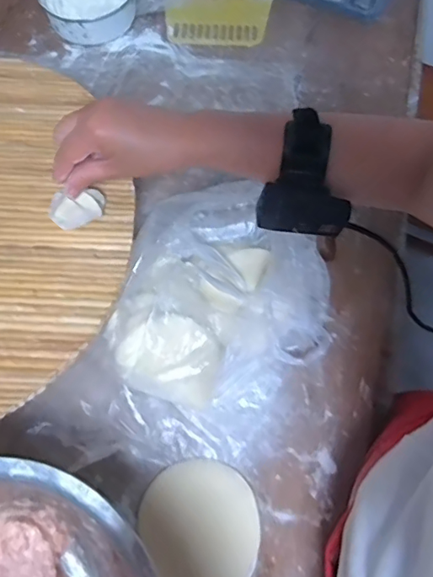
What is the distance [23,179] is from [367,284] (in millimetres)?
394

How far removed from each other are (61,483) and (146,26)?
0.624 m

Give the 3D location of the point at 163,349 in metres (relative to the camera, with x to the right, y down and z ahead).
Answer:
(-0.051, 0.050, 0.483)

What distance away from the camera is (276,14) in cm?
71.2

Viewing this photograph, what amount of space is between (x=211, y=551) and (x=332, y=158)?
359 millimetres

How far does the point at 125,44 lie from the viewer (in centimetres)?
69.5

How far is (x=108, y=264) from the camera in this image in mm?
459

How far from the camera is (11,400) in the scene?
427 mm

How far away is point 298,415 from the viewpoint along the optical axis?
0.534 meters

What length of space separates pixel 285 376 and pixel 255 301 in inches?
3.20

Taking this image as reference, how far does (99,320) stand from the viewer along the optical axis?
0.446 m

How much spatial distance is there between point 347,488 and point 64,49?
2.171 ft

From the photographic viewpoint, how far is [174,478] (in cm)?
51.5

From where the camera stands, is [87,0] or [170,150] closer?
[170,150]

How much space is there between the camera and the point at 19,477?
15.86 inches

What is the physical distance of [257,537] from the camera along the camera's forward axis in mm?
499

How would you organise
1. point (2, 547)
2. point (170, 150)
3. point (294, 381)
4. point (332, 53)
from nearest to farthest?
point (170, 150)
point (2, 547)
point (294, 381)
point (332, 53)

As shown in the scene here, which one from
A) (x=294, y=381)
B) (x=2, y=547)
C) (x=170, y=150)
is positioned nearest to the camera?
(x=170, y=150)

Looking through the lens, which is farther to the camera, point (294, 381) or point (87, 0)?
point (87, 0)

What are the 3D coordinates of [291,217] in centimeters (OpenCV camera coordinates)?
(5.8, -5.9, 39.1)

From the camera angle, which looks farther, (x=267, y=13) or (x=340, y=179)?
(x=267, y=13)

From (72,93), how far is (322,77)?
0.359m

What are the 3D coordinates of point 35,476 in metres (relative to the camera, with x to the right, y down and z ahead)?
(-0.136, 0.134, 0.404)
